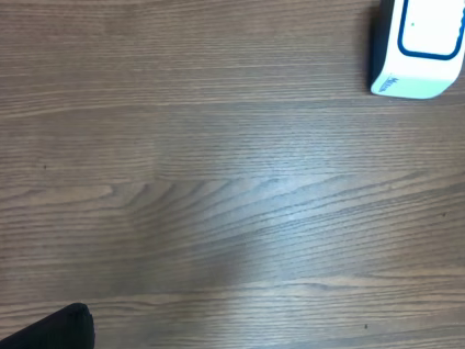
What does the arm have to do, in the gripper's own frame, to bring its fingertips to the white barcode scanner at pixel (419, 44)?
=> 15.3 cm right; 5.4 cm up; 34.3 cm forward
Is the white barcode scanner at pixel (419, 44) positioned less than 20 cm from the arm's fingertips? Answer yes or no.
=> No
